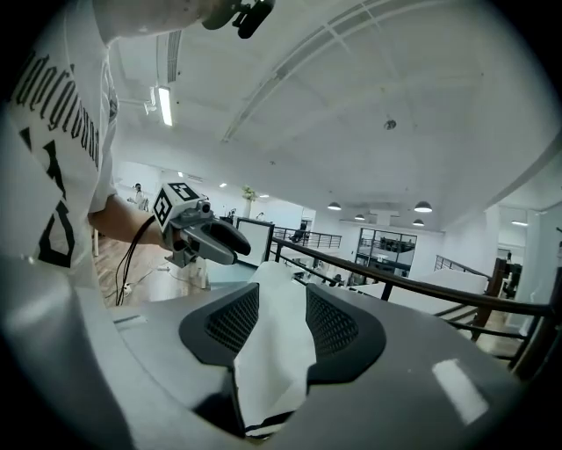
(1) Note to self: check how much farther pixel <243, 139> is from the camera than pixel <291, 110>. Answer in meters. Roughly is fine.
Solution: 1.3 m.
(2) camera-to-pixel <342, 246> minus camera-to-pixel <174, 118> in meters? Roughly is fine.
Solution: It's 4.4 m farther away.
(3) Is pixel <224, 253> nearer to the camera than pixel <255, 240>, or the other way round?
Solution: Pixel <224, 253> is closest.
